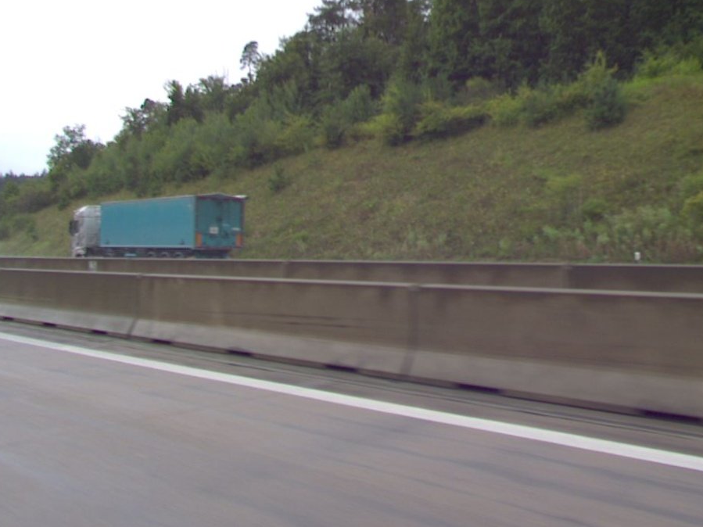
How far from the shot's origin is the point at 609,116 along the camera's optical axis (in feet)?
132

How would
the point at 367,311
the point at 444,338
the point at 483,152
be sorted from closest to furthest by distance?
the point at 444,338 < the point at 367,311 < the point at 483,152

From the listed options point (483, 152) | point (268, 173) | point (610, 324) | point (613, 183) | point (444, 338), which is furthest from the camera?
point (268, 173)

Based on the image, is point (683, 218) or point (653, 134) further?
point (653, 134)

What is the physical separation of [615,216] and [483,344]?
27424 mm

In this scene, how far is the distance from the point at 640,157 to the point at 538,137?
28.6 ft

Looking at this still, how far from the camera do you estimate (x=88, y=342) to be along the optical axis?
1341 cm

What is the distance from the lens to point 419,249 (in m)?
39.4

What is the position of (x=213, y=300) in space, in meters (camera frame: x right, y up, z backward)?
(-1.94, -0.51, -11.30)

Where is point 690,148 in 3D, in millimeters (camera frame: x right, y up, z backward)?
(15403, 5078, -34226)

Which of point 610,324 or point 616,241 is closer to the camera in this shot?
point 610,324

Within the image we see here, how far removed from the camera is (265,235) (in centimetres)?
3474

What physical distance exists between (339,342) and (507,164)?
116 feet

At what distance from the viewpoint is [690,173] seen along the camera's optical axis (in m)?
33.3

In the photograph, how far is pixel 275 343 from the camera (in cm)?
1011

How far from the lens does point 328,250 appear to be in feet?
150

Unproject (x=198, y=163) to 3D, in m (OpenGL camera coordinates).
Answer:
(-14.06, 9.07, -73.10)

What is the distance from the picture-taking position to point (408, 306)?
8.55 m

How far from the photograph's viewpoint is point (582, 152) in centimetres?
3953

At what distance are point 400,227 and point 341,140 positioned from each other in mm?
19286

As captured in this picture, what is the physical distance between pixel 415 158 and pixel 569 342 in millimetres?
44036

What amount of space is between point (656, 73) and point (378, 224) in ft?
74.8

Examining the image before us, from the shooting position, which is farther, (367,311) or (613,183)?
(613,183)
